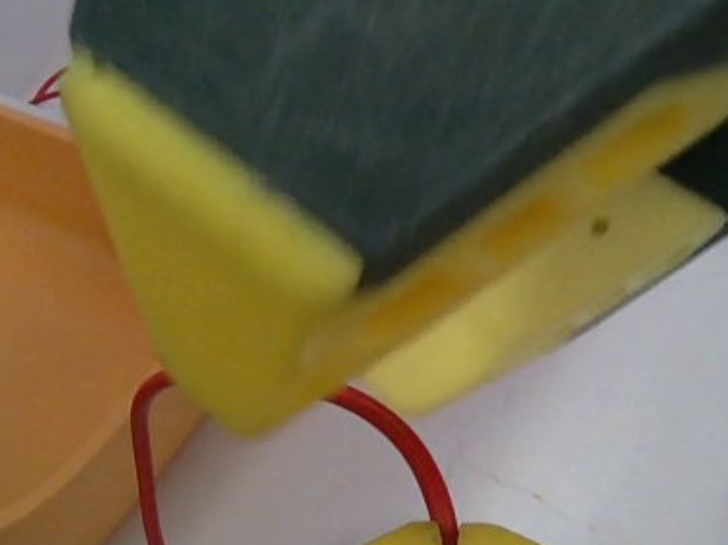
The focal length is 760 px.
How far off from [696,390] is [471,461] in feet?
0.34

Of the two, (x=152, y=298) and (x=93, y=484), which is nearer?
(x=152, y=298)

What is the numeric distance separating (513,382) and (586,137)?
10.95 inches

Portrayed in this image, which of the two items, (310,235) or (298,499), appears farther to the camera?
(298,499)

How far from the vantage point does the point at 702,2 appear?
0.04 meters

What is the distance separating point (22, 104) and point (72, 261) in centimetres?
7.2

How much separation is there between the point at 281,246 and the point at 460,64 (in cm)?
1.6

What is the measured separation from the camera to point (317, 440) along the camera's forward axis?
11.82 inches

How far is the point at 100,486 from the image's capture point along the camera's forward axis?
246mm

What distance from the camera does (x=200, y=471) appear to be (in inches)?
11.59

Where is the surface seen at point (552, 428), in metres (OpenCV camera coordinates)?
(0.076, 0.063, 0.298)

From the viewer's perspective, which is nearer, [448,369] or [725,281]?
[448,369]

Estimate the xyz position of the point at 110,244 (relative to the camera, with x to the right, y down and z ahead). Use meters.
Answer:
(-0.116, -0.013, 0.361)

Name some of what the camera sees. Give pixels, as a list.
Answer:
- red cable (444, 522)

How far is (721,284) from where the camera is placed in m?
0.34

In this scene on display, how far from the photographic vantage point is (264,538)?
0.904 feet

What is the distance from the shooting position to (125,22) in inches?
2.35

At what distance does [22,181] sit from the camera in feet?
1.19
